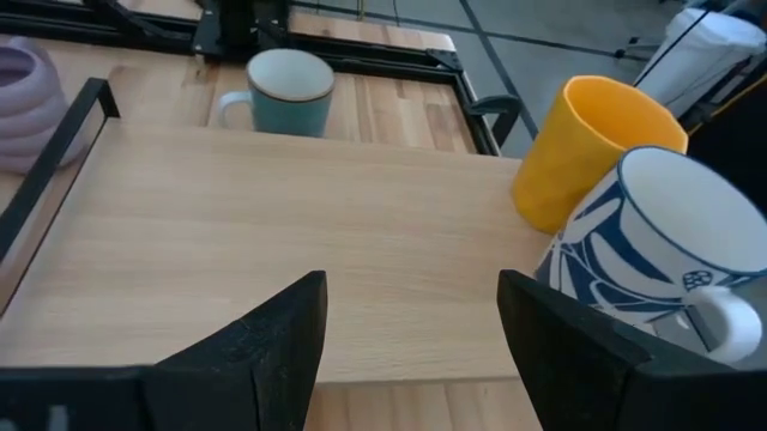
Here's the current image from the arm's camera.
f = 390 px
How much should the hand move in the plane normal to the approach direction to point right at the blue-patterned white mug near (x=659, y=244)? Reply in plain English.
The sideways and vertical offset from the gripper's axis to the blue-patterned white mug near (x=659, y=244) is 123 millimetres to the right and 21 millimetres down.

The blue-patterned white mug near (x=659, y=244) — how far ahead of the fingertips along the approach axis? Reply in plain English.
Projected onto the approach axis, the distance from the fingertips to the blue-patterned white mug near (x=659, y=244) comes to 72 millimetres.

